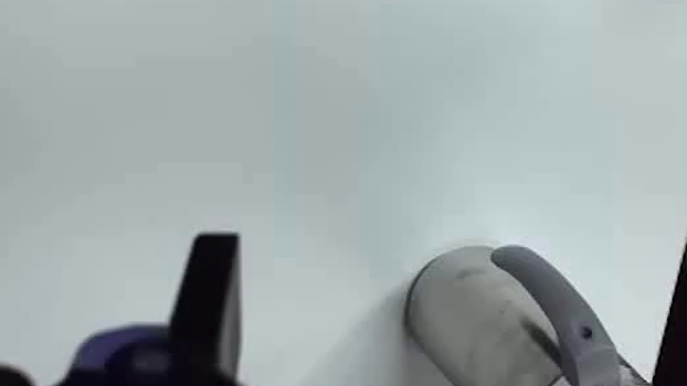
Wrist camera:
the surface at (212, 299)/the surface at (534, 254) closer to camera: The surface at (212, 299)
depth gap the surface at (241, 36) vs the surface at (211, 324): 52.7 centimeters
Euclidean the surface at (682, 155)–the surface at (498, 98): 16.8 centimeters
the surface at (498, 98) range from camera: 71.8 centimeters
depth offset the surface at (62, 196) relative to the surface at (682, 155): -12.5 centimeters
